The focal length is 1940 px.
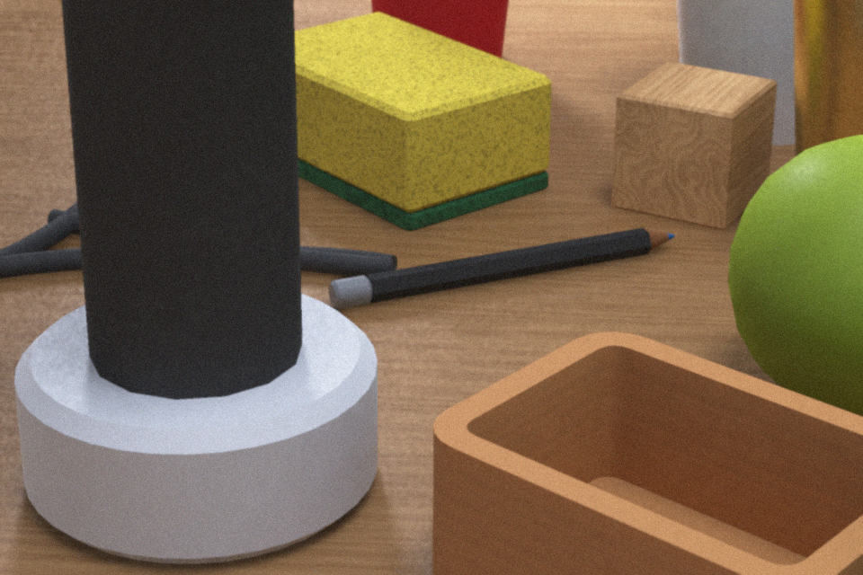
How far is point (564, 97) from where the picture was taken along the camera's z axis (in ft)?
2.398

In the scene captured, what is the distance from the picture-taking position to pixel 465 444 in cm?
41.5

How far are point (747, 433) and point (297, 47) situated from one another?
0.893ft

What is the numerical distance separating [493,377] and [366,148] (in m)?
0.122

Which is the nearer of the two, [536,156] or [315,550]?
[315,550]

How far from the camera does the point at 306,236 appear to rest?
0.611 metres

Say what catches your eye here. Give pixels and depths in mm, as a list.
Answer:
- pencil (493, 267): 577 mm

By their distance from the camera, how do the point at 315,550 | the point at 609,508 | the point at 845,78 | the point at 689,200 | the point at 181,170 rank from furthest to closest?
the point at 689,200 > the point at 845,78 > the point at 315,550 > the point at 181,170 > the point at 609,508

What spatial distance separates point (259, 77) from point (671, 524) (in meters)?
0.128

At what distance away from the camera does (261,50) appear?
0.414 meters

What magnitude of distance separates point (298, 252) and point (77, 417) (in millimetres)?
63

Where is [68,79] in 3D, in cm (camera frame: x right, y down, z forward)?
(-8.0, -4.6, 42.9)

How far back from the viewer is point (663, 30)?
31.78 inches

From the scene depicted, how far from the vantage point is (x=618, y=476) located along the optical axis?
47.1cm

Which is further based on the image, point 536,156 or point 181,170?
point 536,156

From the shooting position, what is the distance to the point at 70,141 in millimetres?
686

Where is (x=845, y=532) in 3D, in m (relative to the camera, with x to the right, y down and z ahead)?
(0.082, 0.048, 0.384)

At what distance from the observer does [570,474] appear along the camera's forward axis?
462 mm
